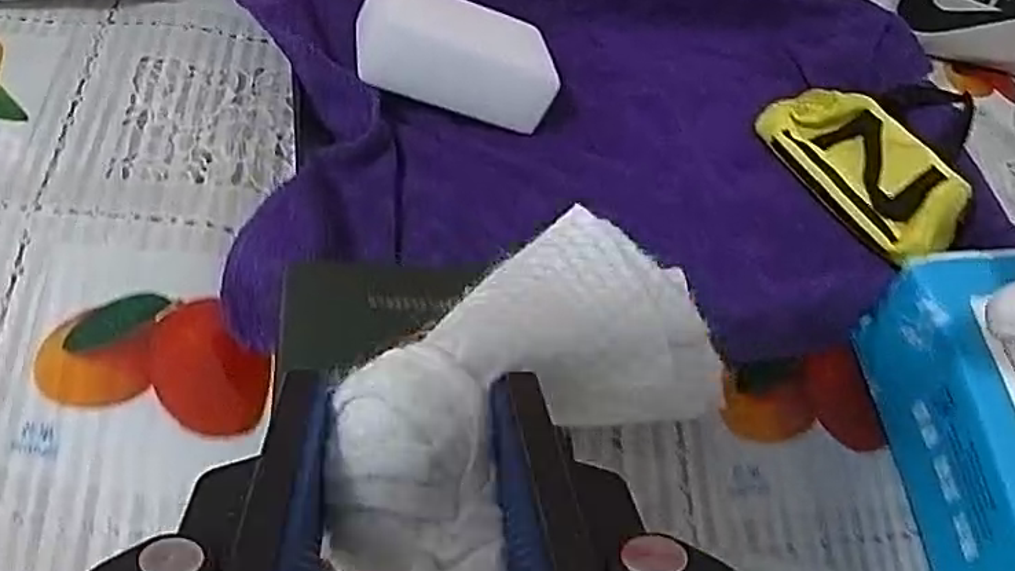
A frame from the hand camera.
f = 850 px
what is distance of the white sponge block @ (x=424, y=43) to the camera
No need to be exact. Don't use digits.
thirteen inches
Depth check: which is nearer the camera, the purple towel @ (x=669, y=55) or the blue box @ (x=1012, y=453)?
the blue box
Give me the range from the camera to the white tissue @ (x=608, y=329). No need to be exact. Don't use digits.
six inches
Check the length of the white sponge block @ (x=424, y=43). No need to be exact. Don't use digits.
three inches
